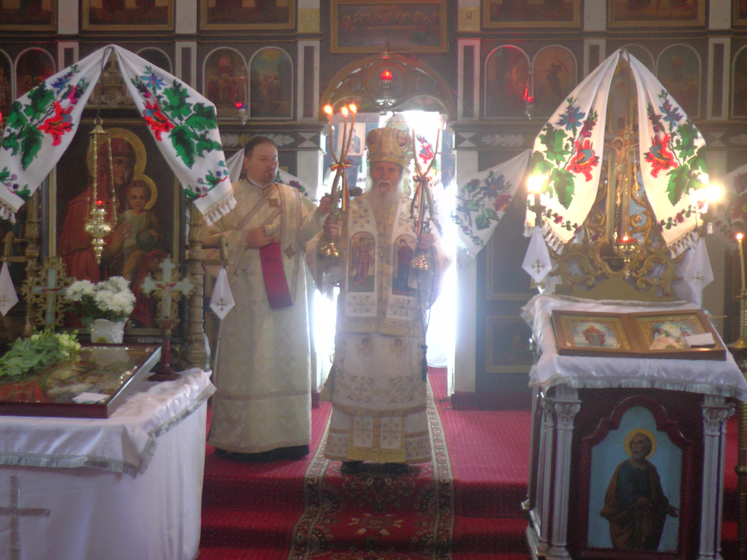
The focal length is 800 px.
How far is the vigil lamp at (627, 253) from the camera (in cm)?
380.0
